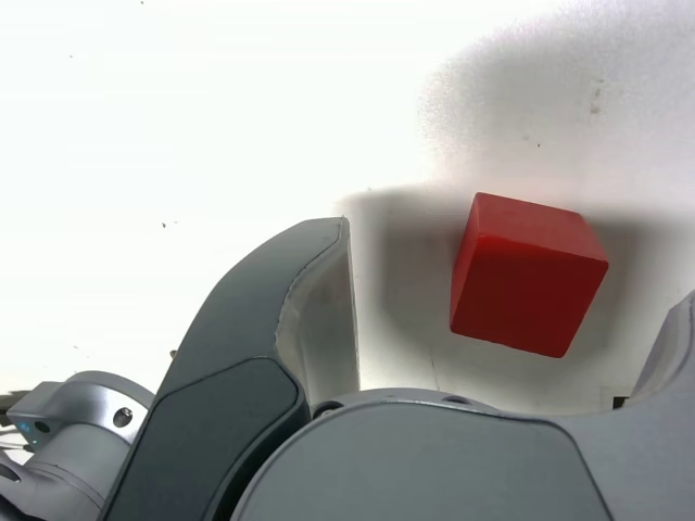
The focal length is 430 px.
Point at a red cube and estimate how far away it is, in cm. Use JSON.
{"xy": [525, 275], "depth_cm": 13.5}
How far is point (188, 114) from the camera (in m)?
0.178
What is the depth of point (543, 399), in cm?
20.4
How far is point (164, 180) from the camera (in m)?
0.196
